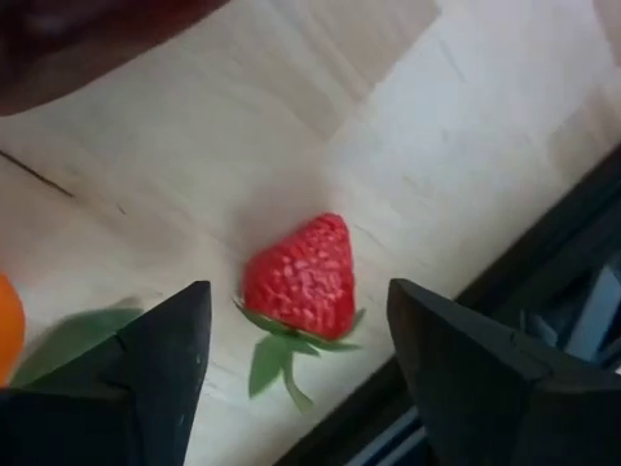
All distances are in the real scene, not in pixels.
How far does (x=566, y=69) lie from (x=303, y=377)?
130 mm

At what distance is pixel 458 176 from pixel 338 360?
77mm

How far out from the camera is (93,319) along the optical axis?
0.116m

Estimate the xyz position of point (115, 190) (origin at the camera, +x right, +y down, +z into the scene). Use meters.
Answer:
(-0.049, -0.011, 0.102)

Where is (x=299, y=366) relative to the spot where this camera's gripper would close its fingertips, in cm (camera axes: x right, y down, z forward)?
(-0.4, 3.1, 4.4)

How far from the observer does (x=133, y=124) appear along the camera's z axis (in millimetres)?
96

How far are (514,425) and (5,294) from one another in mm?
102

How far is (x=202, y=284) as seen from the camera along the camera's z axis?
10.0cm

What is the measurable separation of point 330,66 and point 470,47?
39mm

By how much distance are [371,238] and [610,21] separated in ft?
0.292

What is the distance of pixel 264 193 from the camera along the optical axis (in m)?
0.115

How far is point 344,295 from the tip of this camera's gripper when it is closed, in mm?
9

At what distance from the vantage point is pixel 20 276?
4.08 inches

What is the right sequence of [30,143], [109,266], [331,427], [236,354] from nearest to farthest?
[30,143], [109,266], [236,354], [331,427]

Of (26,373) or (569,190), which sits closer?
(26,373)

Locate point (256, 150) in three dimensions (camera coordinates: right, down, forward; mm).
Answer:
(-14, -21, 109)

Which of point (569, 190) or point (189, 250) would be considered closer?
point (189, 250)

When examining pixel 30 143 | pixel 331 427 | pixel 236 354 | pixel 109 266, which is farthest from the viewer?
pixel 331 427

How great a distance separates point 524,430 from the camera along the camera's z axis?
0.211 ft

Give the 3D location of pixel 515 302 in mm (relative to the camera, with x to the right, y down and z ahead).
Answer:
(68, 23, 148)

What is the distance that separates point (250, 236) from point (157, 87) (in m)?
0.047

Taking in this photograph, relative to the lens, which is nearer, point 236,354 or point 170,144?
point 170,144

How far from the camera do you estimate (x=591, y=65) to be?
0.428ft

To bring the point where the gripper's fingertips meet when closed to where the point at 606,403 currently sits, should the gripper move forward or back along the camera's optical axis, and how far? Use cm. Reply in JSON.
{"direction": "back", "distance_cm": 5.8}

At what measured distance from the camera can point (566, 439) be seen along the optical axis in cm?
5.7

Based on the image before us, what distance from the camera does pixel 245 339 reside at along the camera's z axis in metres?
0.139

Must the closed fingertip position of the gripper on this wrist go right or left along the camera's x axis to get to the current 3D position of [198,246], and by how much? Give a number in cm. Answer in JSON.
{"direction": "left", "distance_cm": 3.1}
